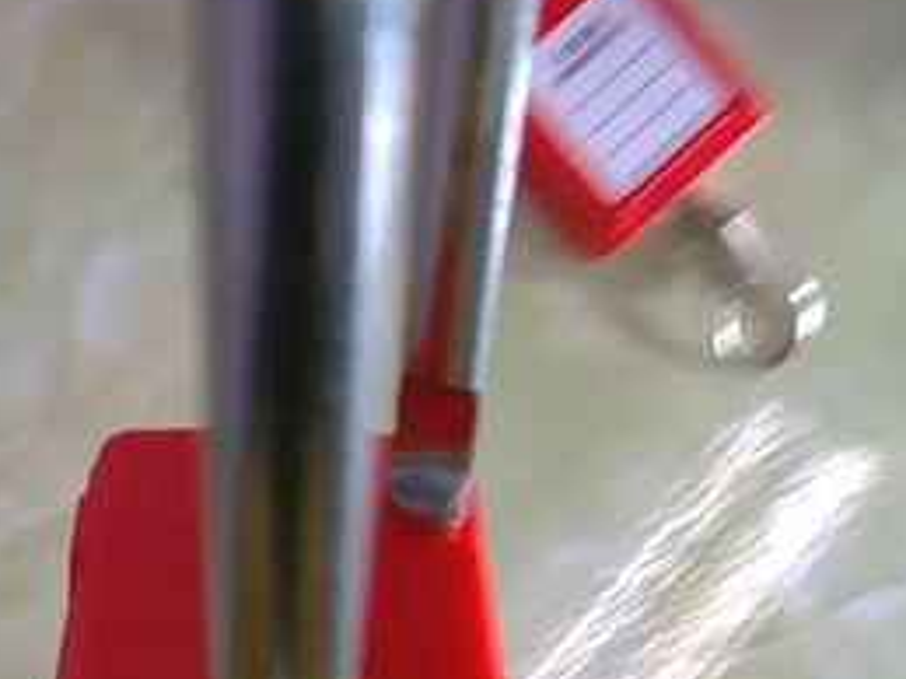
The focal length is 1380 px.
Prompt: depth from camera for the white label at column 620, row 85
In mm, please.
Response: 240 millimetres.

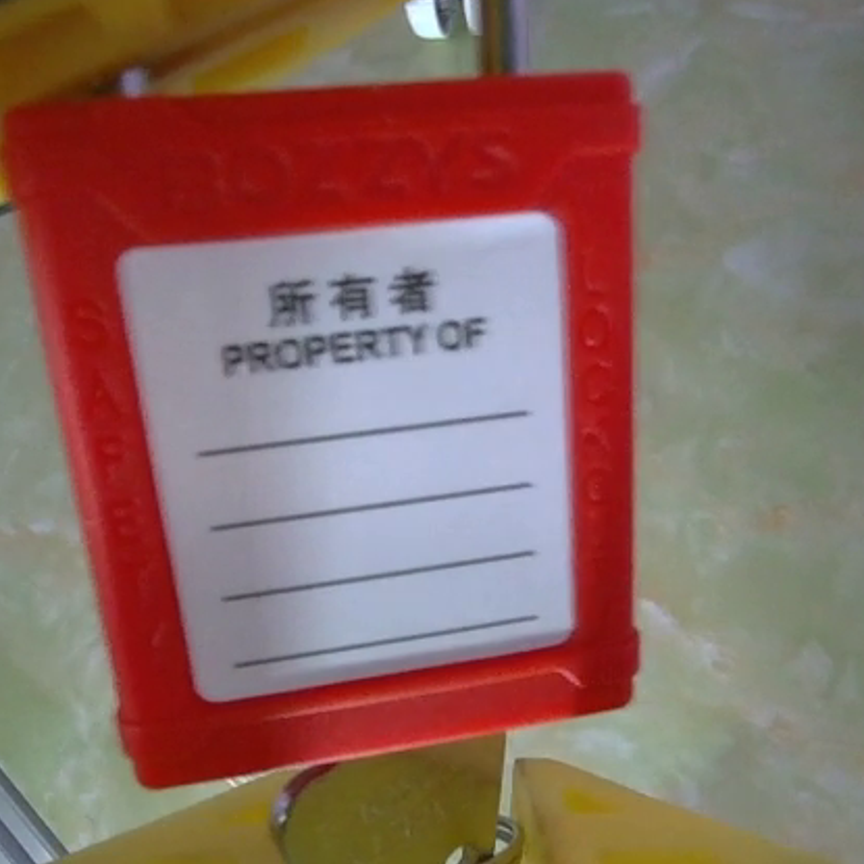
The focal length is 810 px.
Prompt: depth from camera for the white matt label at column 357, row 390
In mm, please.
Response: 50 millimetres.

